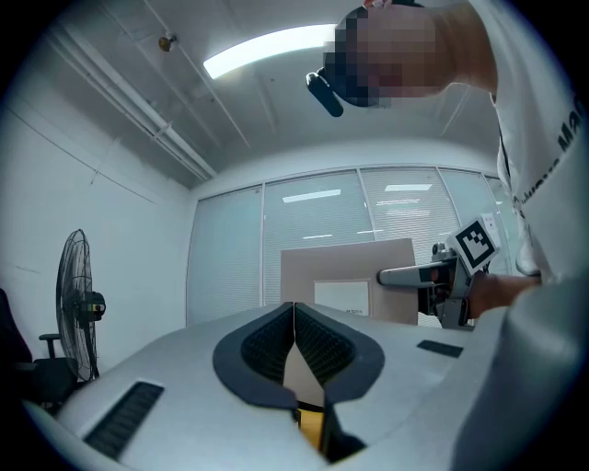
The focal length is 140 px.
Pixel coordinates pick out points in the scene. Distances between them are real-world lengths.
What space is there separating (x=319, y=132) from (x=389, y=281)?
2.273 meters

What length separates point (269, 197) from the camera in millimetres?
1590

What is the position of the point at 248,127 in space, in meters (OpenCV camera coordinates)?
(-0.815, -1.920, 2.052)

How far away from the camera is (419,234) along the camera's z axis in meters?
1.122

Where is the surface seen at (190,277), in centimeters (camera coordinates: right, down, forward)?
(-137.2, 56.4, 152.9)

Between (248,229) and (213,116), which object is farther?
(213,116)

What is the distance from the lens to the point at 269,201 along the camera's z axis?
5.146 feet

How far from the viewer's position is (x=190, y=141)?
168.6 centimetres

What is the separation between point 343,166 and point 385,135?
37.83 inches

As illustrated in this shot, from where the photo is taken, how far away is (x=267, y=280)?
51.41 inches

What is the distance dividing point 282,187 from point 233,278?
117.9 centimetres

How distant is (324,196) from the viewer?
1.443 meters

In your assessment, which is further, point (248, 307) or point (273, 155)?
point (273, 155)

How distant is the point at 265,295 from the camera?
49.79 inches

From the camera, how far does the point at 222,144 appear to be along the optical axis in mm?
2034

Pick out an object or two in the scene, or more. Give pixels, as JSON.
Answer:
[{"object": "pedestal fan", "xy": [78, 308]}]

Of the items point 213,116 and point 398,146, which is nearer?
point 398,146

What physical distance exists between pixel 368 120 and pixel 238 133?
2.254m
